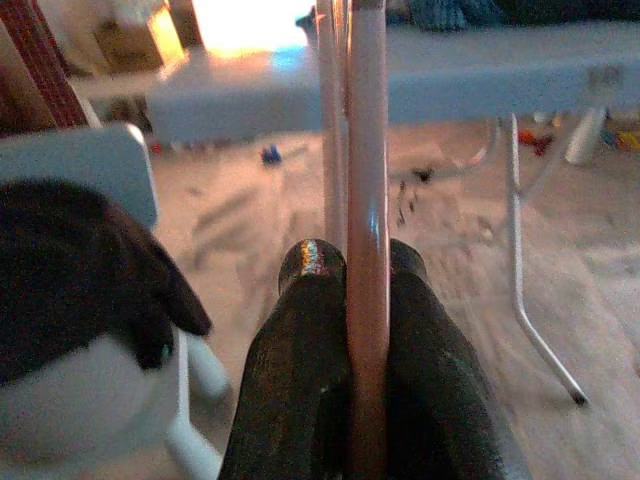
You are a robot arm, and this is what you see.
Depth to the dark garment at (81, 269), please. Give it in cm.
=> Approximately 43.9 cm.
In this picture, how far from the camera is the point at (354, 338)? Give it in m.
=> About 0.062 m.
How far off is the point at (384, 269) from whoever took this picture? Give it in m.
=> 0.065 m, roughly.
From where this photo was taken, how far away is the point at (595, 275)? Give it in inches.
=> 45.7 in from the camera.
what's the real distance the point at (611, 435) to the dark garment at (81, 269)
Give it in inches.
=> That's roughly 38.5 in.
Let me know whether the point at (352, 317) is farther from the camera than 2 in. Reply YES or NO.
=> YES
